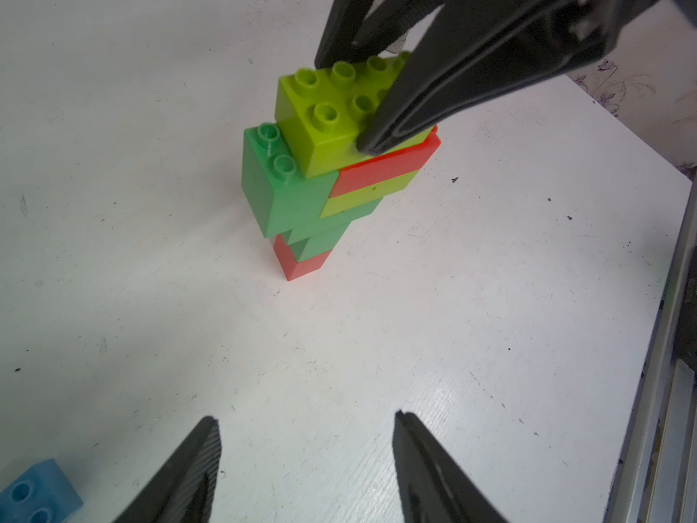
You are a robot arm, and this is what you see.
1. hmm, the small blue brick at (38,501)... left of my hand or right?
left
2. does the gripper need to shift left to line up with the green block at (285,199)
yes
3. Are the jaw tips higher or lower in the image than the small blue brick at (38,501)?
higher
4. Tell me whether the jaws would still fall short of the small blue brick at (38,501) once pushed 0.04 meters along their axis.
no
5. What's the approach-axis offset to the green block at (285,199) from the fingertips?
2.4 inches
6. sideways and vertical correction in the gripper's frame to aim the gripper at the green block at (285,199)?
0.4 inches to the left, 2.1 inches up
